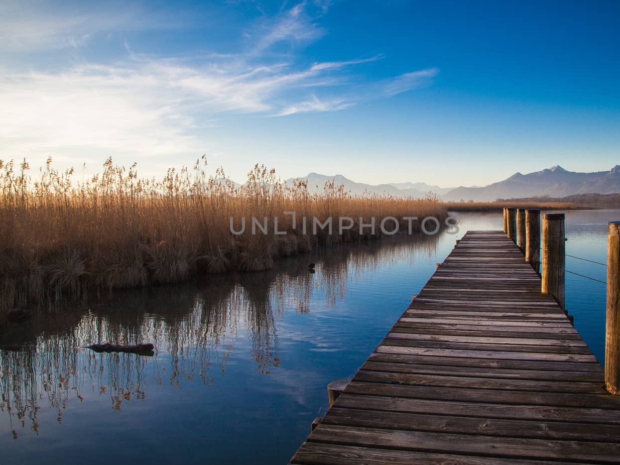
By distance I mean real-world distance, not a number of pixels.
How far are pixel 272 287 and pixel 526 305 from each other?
505 cm

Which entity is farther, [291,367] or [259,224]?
[259,224]

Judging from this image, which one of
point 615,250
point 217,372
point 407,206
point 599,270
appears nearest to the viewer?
point 615,250

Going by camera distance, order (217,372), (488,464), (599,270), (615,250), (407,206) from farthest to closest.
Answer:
(407,206), (599,270), (217,372), (615,250), (488,464)

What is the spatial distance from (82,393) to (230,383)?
121 centimetres

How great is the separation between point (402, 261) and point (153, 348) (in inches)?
302

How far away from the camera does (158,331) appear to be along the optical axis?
18.6 ft

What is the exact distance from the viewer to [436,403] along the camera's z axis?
7.35ft

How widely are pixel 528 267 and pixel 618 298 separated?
459 cm

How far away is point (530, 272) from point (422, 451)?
4916mm

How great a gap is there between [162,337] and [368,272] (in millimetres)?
5382

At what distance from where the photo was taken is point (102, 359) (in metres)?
4.69

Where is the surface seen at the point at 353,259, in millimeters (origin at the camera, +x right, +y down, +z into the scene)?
(1206, 720, 11843)

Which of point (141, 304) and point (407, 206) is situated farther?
point (407, 206)

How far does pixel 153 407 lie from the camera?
11.8 ft

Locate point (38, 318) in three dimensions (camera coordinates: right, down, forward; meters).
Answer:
(-3.61, 1.15, 6.20)

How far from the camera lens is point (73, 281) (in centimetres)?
752

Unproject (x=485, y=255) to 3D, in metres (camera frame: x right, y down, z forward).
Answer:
(3.28, 0.43, 7.96)

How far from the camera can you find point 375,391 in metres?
2.43

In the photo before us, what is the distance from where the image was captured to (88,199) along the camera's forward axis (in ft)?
29.4

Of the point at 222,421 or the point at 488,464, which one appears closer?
the point at 488,464

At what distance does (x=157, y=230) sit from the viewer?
931cm

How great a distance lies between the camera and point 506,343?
3.10m
